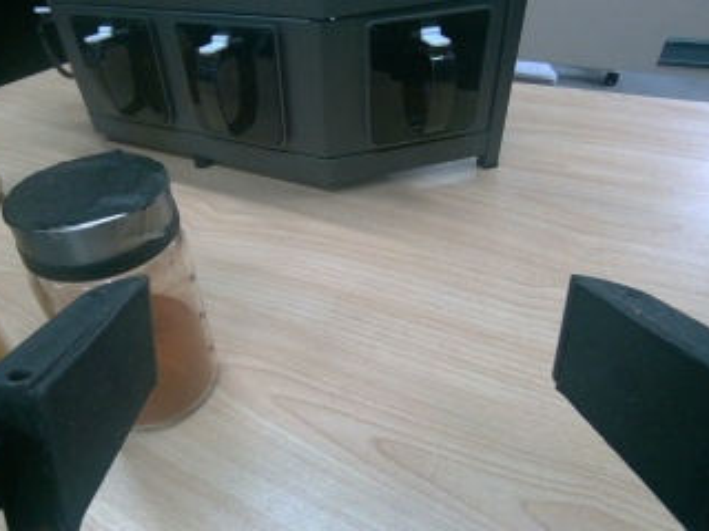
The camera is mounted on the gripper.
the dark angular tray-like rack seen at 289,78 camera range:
32 cm.
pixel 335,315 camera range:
26 cm.
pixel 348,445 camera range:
21 cm.
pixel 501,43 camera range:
33 cm.
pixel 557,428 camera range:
21 cm.
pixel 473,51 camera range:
32 cm.
